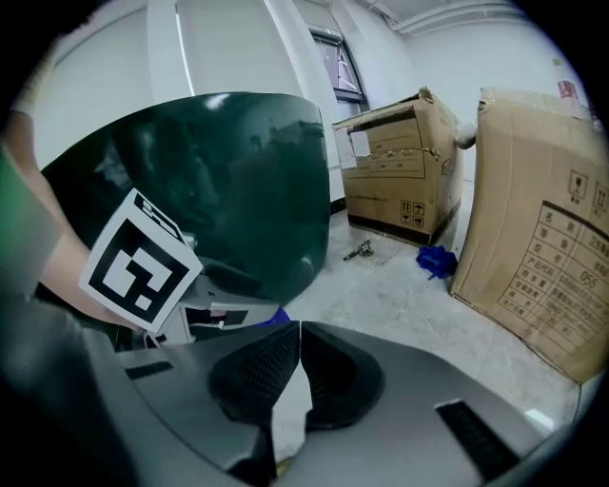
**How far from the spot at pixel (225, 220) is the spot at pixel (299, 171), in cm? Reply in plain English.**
Taking depth into account, the spot at pixel (299, 171) and the spot at pixel (225, 220) are 18.6 cm apart.

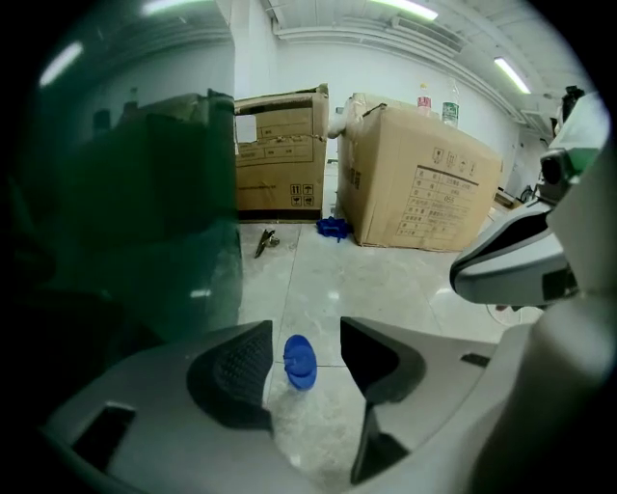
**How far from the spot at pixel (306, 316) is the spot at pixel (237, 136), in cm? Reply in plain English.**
Taking depth into account, the spot at pixel (237, 136) and the spot at pixel (306, 316) are 64.5 cm apart.

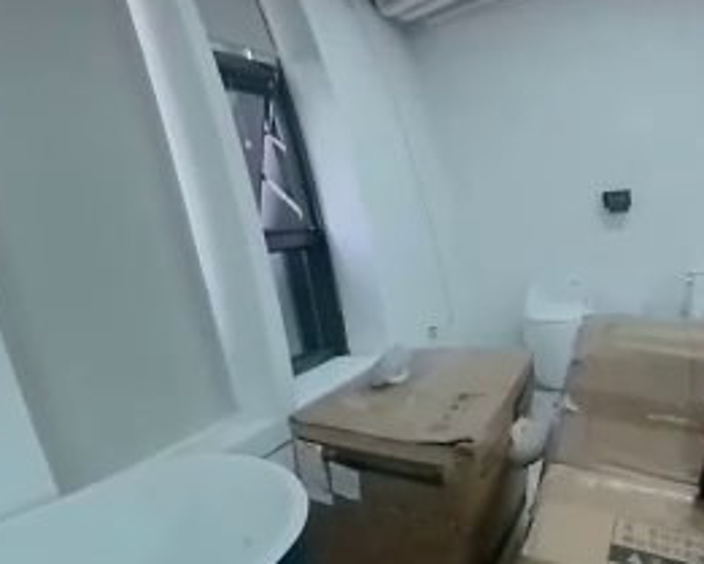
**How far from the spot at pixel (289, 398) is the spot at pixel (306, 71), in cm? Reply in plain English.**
Taking depth into account, the spot at pixel (306, 71) and the spot at pixel (289, 398) are 157.3 cm apart.

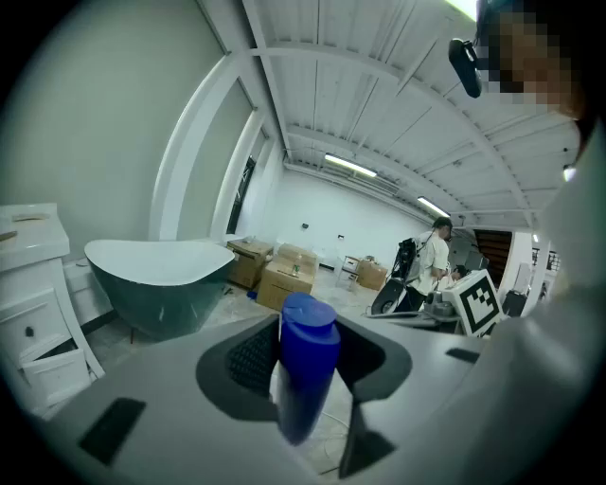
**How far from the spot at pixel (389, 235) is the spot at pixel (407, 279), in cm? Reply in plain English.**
Taking depth into account, the spot at pixel (407, 279) and the spot at pixel (389, 235) are 339.3 cm apart.

